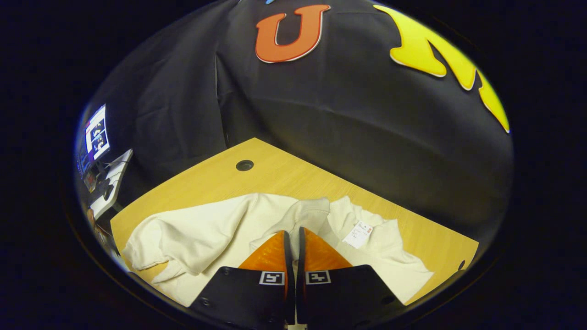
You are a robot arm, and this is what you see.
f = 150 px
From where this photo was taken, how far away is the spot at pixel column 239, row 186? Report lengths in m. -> About 0.360 m
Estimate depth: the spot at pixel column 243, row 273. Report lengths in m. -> About 0.057 m
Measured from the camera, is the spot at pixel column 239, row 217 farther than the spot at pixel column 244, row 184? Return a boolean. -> False
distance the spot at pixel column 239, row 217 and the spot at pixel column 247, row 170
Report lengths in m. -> About 0.181 m
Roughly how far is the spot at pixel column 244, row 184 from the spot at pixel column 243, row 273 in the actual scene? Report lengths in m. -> About 0.325 m
